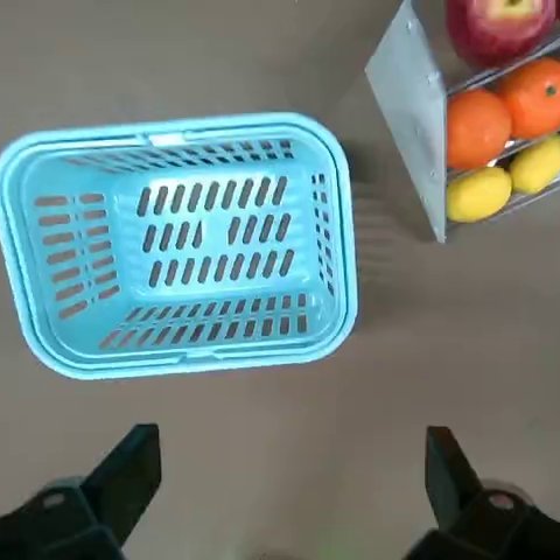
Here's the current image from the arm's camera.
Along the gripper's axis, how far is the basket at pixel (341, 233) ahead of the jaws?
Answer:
27.7 cm or so.
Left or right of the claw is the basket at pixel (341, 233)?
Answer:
Right.
